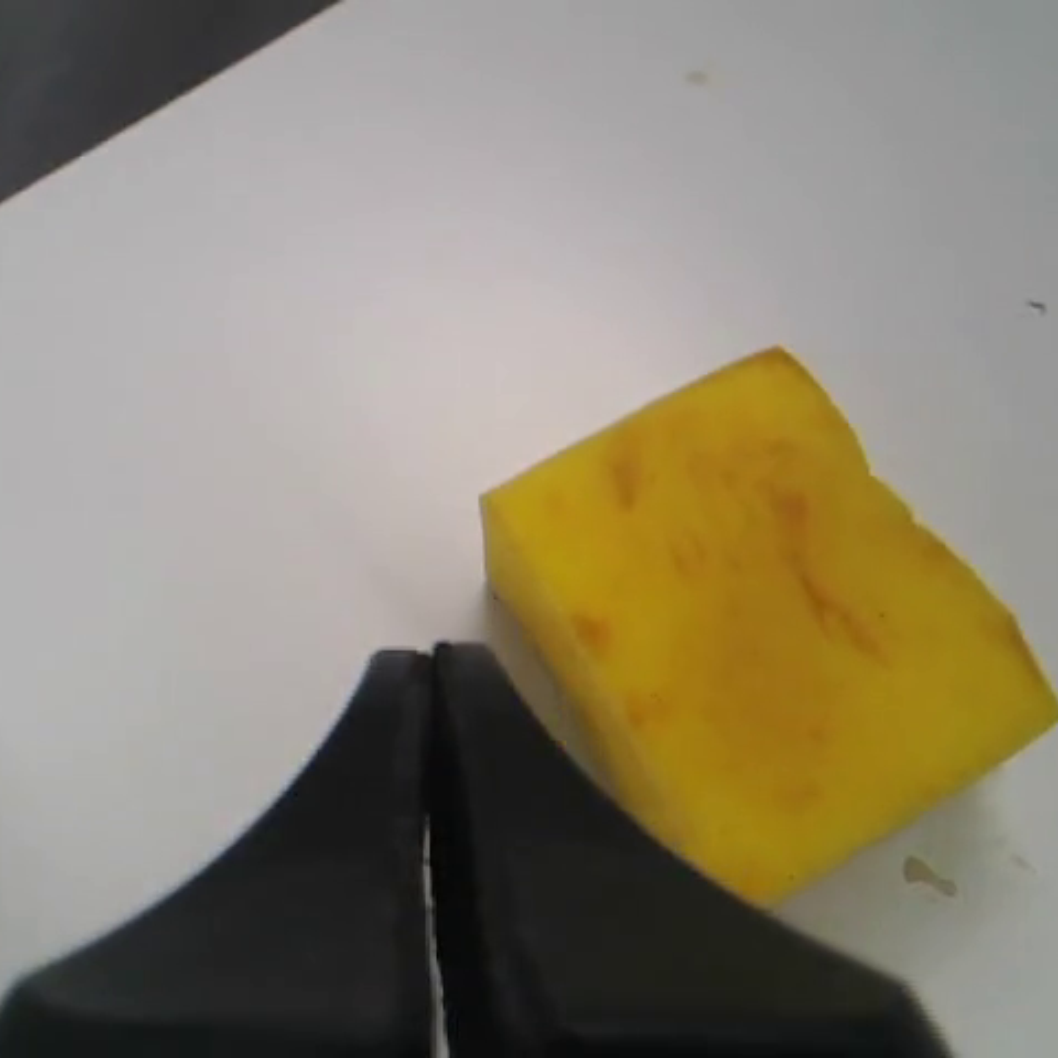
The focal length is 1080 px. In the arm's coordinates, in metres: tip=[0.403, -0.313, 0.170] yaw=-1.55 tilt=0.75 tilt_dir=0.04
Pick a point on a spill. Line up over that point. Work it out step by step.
Spill: at (918, 871)
Spot straight below the gripper: (440, 866)
Gap right in the picture ≈ 0.131 m
Gap up in the picture ≈ -0.001 m
Picture right, in the arm's axes = (cos(yaw), sin(yaw)) = (cos(-1.55), sin(-1.55)) = (0.021, -1.000)
Picture up, in the arm's axes = (-sin(yaw), cos(yaw)) = (1.000, 0.021)
Move = gap right * picture right + gap up * picture up = 0.131 * (0.021, -1.000) + (-0.001) * (1.000, 0.021) = (0.002, -0.131) m
Target = tip + move = (0.403, -0.313) + (0.002, -0.131) = (0.405, -0.444) m
Distance to move = sqrt(0.002^2 + (-0.131)^2) = 0.131 m
Lined up before moving (within 0.02 m)? 0.131 >= 0.02, so no
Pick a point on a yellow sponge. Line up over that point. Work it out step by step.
Yellow sponge: at (790, 671)
Spot straight below the gripper: (440, 866)
Gap right in the picture ≈ 0.087 m
Gap up in the picture ≈ 0.042 m
Picture right, in the arm's axes = (cos(yaw), sin(yaw)) = (cos(-1.55), sin(-1.55)) = (0.021, -1.000)
Picture up, in the arm's axes = (-sin(yaw), cos(yaw)) = (1.000, 0.021)
Move = gap right * picture right + gap up * picture up = 0.087 * (0.021, -1.000) + 0.042 * (1.000, 0.021) = (0.044, -0.086) m
Target = tip + move = (0.403, -0.313) + (0.044, -0.086) = (0.447, -0.399) m
Distance to move = sqrt(0.044^2 + (-0.086)^2) = 0.097 m
Lined up before moving (within 0.02 m)? 0.097 >= 0.02, so no
